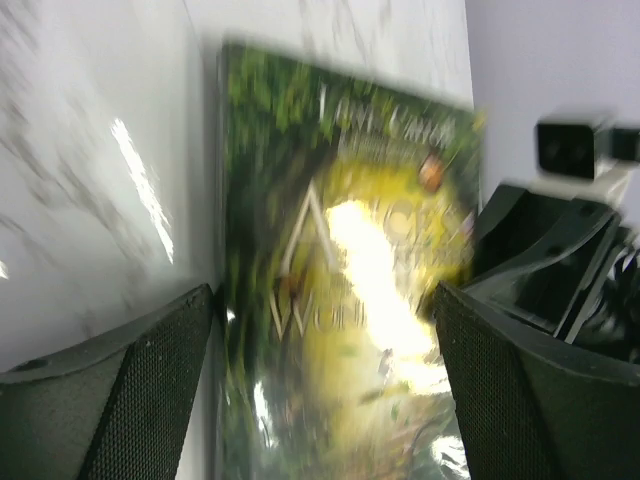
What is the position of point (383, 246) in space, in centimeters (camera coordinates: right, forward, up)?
(2.6, 18.0, -0.2)

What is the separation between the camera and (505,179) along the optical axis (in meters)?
0.656

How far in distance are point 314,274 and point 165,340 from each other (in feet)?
0.227

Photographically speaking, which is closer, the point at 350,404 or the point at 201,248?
the point at 201,248

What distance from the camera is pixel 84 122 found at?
11.4 centimetres

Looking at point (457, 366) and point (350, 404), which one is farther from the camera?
point (350, 404)

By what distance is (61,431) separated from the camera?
65 mm

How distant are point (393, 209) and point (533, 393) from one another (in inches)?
4.57

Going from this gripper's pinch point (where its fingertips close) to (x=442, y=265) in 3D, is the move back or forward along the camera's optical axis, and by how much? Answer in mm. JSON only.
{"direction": "forward", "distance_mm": 53}

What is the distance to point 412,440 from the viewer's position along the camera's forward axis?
196 millimetres

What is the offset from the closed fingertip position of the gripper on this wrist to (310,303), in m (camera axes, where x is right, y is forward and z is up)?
(-0.005, 0.011, -0.007)

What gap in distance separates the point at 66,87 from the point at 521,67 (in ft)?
2.041

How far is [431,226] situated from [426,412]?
3.75 inches

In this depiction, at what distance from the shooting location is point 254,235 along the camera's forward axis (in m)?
0.147

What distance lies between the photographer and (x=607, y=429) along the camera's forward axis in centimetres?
5.7

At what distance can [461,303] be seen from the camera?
0.385 feet

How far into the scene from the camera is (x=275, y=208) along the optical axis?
15.1 cm

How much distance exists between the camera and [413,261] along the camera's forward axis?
0.625 ft

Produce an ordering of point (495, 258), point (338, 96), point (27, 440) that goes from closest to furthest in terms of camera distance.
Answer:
point (27, 440), point (338, 96), point (495, 258)

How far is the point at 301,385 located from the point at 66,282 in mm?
94

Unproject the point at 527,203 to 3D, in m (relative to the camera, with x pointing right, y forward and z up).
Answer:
(0.132, 0.254, 0.025)

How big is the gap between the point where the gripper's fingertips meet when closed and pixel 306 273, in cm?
1.3

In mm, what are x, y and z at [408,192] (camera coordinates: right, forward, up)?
(40, 188, 24)

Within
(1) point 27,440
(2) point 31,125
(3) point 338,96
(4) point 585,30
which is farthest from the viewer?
(4) point 585,30

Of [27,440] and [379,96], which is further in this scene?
[379,96]

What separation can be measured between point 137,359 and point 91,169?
61 millimetres

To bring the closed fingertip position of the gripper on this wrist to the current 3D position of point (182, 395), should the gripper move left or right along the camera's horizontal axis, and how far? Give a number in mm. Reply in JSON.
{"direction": "left", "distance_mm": 42}
